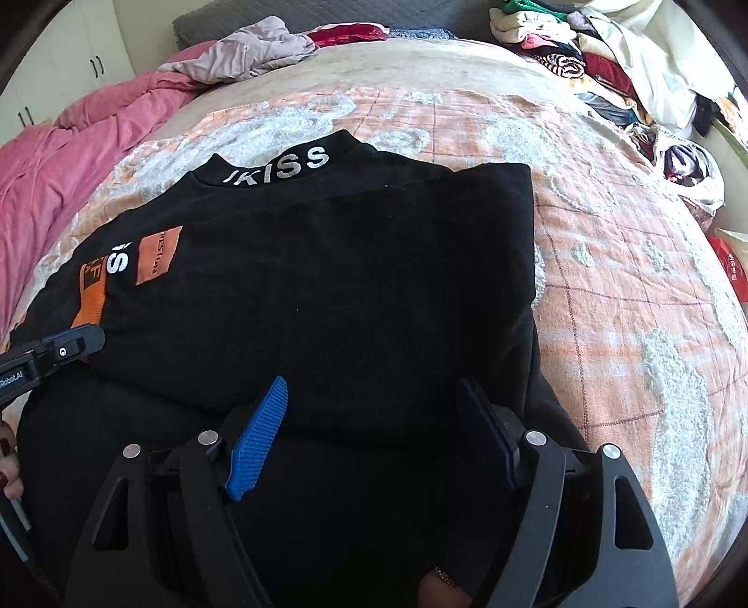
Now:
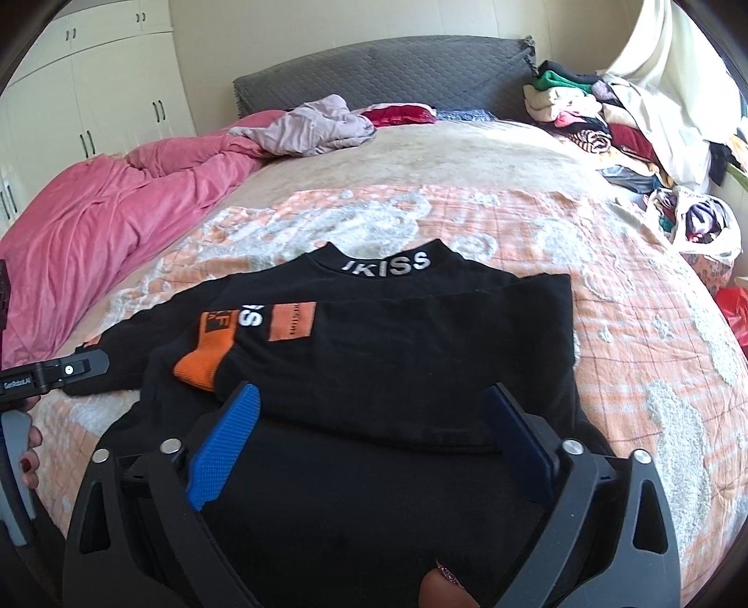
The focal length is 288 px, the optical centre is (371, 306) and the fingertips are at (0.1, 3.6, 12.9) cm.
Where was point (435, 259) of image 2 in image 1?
[335, 154]
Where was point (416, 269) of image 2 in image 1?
[309, 168]
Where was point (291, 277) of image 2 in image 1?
[170, 202]
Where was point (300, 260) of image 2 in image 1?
[183, 180]
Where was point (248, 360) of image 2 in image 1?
[117, 317]
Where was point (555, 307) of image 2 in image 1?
[504, 207]
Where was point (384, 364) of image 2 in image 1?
[238, 302]
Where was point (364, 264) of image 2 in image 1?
[249, 172]
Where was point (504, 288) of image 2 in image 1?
[427, 181]
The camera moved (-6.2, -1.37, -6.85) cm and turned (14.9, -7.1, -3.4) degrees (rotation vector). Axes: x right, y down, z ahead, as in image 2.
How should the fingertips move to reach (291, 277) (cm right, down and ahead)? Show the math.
Same point in image 1: (170, 202)
Lens distortion: too large to triangulate
Depth ≈ 30.9 cm
Right of the camera ≈ -8.9 cm
Down from the camera ≈ -3.2 cm
Offset = (right, down, depth) − fingertips = (-8.9, -3.2, 30.9) − (0.1, 3.6, 12.9) = (-9.0, -6.8, 18.0) cm
If I closed now, would that point be between the fingertips? no
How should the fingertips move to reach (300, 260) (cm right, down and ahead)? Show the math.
Same point in image 1: (183, 180)
Lens distortion: too large to triangulate
Depth ≈ 32.6 cm
Right of the camera ≈ -8.3 cm
Down from the camera ≈ -5.4 cm
Offset = (right, down, depth) − fingertips = (-8.3, -5.4, 32.6) − (0.1, 3.6, 12.9) = (-8.4, -9.0, 19.7) cm
If I closed now, would that point be between the fingertips? no
